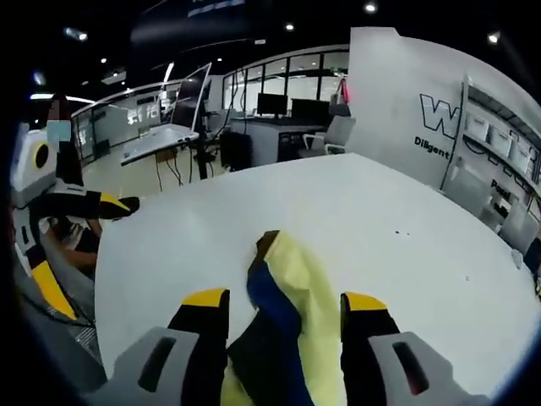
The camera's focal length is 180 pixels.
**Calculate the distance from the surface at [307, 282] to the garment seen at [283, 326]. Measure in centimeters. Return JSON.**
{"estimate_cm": 5.7}

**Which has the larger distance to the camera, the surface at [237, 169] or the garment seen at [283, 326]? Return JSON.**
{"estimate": "surface at [237, 169]"}

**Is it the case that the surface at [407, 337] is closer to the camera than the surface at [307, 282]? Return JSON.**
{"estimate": true}

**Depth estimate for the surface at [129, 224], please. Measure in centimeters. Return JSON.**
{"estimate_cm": 29.9}

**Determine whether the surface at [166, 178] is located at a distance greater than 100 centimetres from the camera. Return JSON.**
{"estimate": true}

